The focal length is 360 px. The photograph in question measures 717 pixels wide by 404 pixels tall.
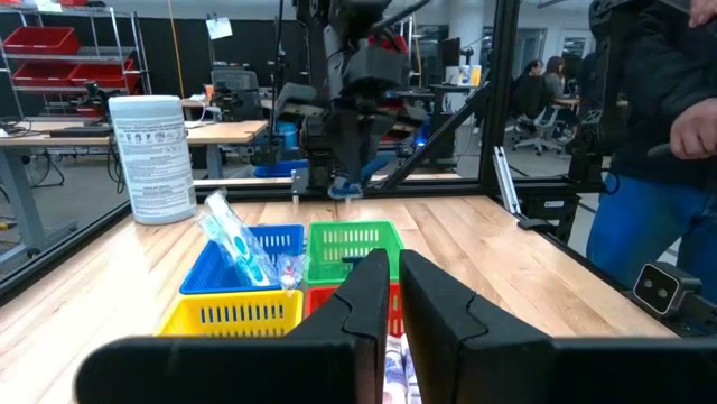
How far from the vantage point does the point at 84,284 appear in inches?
17.68

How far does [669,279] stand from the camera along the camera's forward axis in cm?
37.3

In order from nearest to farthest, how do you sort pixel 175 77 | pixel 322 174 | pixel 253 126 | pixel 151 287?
pixel 151 287, pixel 322 174, pixel 253 126, pixel 175 77

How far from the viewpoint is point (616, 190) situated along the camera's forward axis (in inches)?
30.28

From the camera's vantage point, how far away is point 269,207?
72.1cm

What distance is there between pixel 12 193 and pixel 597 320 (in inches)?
120.77

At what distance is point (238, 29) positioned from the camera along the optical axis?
12.746 feet

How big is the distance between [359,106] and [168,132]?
1.206ft

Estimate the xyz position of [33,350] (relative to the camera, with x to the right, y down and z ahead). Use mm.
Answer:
(-311, 137, 340)

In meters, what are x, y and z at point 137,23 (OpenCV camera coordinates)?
(-2.259, -1.842, 3.616)

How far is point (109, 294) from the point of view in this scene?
42.8 centimetres

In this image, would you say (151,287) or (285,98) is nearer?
(285,98)

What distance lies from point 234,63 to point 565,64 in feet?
11.968

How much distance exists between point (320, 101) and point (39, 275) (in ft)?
1.401

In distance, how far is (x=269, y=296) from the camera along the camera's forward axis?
0.332 m

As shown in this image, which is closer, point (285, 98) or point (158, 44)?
point (285, 98)

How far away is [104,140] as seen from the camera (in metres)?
1.767
